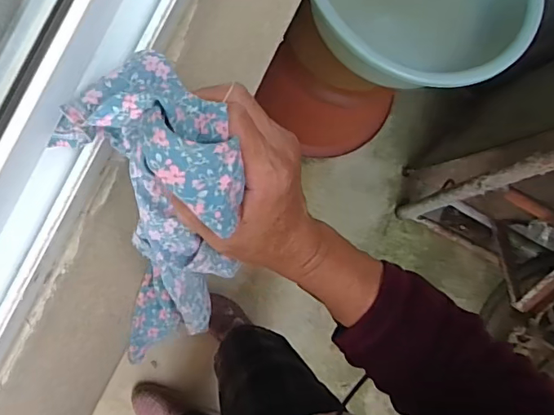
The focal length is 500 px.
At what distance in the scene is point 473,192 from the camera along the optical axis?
0.960 metres

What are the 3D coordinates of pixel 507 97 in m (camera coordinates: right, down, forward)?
(0.479, -0.229, 1.062)

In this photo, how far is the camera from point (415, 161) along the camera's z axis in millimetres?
1257

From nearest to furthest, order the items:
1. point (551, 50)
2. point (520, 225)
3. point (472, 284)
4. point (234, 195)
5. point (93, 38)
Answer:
1. point (234, 195)
2. point (93, 38)
3. point (551, 50)
4. point (520, 225)
5. point (472, 284)

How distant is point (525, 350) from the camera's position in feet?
2.986

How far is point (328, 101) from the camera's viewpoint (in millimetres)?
972

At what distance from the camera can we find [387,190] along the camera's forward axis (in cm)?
128.9

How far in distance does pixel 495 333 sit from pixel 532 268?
0.501 ft

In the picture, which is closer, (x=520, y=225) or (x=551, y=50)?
(x=551, y=50)

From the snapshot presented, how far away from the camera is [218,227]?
26.4 cm

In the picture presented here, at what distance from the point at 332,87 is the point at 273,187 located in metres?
0.706

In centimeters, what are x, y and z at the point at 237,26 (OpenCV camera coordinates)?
(-3.0, -13.4, 37.1)

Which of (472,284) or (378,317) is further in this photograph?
(472,284)

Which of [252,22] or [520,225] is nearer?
[252,22]

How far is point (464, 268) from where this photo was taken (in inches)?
54.70

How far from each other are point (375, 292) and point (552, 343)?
73.0 centimetres

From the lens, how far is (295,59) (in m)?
0.929

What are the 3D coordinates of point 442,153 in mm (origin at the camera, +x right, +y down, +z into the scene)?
(395, -129, 1218)

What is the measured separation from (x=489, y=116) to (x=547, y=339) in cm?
47.7

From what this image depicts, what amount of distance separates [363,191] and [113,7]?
1.017m

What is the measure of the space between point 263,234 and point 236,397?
16.90 inches

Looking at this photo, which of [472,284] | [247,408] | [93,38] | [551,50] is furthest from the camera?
[472,284]

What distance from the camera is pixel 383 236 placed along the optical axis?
1297 mm
